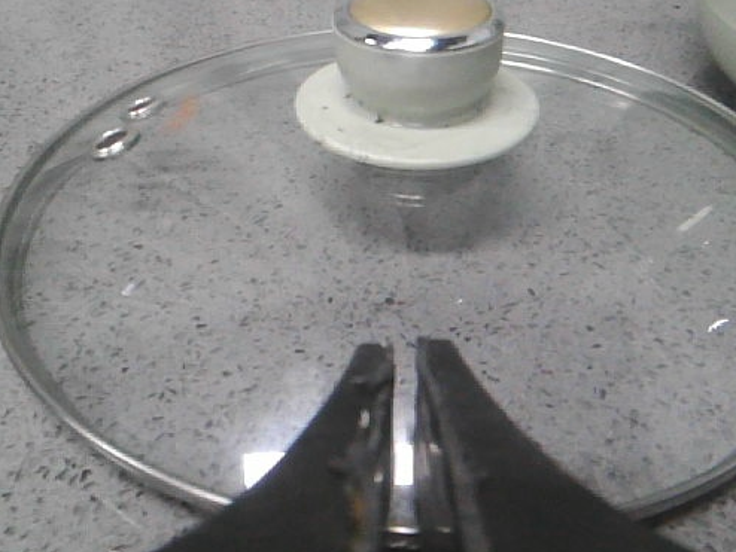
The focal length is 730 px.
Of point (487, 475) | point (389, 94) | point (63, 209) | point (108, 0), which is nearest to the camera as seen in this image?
point (487, 475)

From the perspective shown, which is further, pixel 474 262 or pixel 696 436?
pixel 474 262

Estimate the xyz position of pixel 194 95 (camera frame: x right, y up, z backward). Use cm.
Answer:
(-6.9, 7.2, -29.3)

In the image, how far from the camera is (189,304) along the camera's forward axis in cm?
19.7

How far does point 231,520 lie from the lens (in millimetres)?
66

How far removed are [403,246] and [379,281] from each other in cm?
1.8

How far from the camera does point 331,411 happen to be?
93mm

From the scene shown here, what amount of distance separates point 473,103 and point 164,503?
121mm

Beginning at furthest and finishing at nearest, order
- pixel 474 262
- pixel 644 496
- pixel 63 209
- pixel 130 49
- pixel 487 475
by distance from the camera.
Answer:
pixel 130 49 > pixel 63 209 > pixel 474 262 > pixel 644 496 > pixel 487 475

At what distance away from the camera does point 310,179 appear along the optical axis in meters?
0.244

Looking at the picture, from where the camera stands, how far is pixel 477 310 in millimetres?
194

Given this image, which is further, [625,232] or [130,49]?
[130,49]

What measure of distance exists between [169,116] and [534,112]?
0.479ft

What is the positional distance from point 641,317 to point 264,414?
0.099 m

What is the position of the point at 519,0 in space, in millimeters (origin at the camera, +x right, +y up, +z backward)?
(81, 148, -383)

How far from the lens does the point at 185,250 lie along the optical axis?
21.5 centimetres

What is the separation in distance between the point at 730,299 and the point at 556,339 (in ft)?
0.172

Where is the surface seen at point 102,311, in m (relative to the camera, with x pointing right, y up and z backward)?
(-0.068, -0.009, -0.196)

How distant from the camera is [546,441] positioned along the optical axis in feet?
0.530

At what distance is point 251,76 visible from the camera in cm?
30.8

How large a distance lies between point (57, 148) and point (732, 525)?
0.763 feet

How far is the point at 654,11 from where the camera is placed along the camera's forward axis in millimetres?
368

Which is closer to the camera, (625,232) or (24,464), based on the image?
(24,464)
